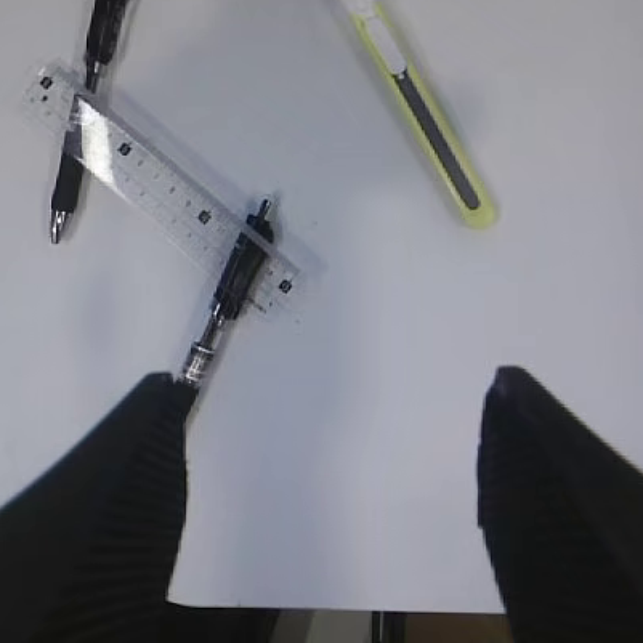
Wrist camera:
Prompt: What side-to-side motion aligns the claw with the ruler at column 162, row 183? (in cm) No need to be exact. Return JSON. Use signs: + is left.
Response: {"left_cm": 7}

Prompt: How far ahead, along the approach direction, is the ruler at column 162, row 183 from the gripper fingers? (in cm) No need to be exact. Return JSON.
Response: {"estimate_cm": 25}

